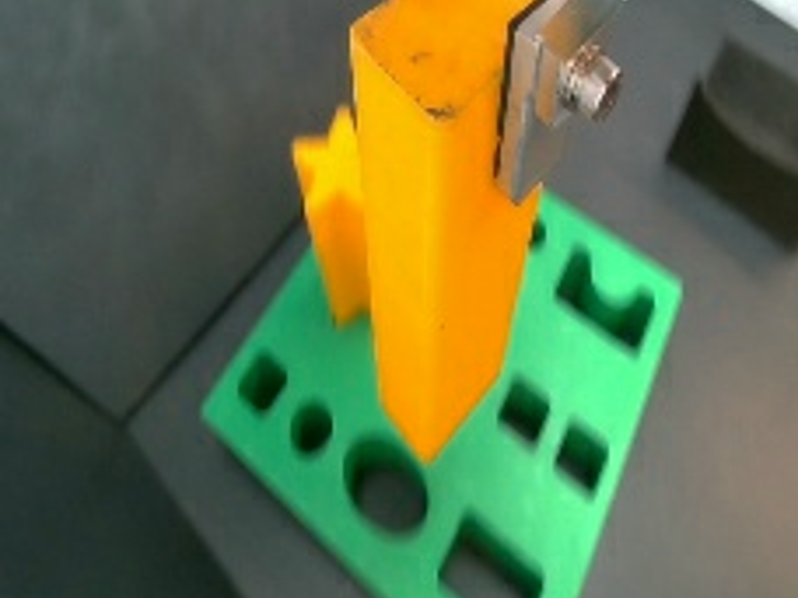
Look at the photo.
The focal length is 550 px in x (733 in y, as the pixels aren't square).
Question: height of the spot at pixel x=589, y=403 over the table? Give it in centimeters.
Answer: The spot at pixel x=589, y=403 is 5.0 centimeters above the table.

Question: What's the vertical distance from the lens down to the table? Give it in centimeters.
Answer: The camera is 38.0 centimeters above the table.

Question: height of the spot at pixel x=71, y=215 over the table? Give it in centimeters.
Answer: The spot at pixel x=71, y=215 is 8.3 centimeters above the table.

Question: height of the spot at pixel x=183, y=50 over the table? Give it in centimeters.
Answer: The spot at pixel x=183, y=50 is 10.1 centimeters above the table.

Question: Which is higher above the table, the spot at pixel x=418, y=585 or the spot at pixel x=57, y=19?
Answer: The one that's higher is the spot at pixel x=57, y=19.

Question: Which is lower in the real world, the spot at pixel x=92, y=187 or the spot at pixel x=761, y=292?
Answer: The one that's lower is the spot at pixel x=761, y=292.

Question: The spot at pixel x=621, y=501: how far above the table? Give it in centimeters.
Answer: Measured up from the table, the spot at pixel x=621, y=501 is at 0.0 centimeters.

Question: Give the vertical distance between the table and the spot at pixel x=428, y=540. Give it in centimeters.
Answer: The spot at pixel x=428, y=540 is 4.9 centimeters above the table.

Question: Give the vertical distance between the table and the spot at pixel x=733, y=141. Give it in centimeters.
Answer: Relative to the table, the height of the spot at pixel x=733, y=141 is 5.0 centimeters.

